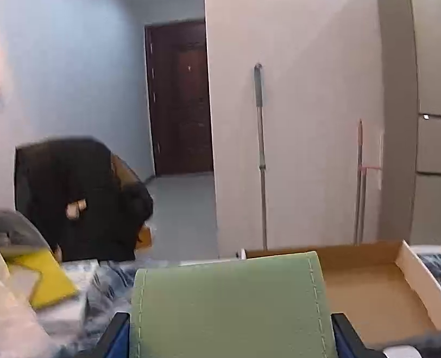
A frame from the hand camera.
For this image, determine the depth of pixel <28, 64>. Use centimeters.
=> roughly 197.0 cm
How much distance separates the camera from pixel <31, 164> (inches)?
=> roughly 52.4 in
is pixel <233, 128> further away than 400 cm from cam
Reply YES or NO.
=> NO
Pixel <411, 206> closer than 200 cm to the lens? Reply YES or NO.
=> YES
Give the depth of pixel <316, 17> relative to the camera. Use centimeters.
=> roughly 160.2 cm
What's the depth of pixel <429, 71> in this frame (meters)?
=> roughly 1.140 m
